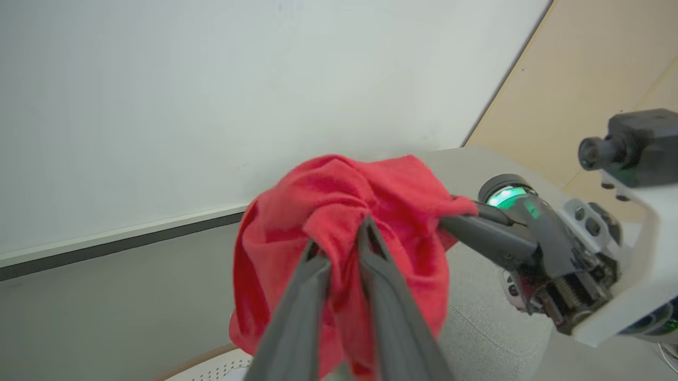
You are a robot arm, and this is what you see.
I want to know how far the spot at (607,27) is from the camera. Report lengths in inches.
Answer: 35.7 in
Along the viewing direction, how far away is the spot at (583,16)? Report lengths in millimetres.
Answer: 990 mm
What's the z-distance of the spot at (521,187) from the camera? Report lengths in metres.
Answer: 0.200 m
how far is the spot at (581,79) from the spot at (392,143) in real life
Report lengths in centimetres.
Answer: 81.4 cm
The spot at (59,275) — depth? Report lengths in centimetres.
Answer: 55.4 cm
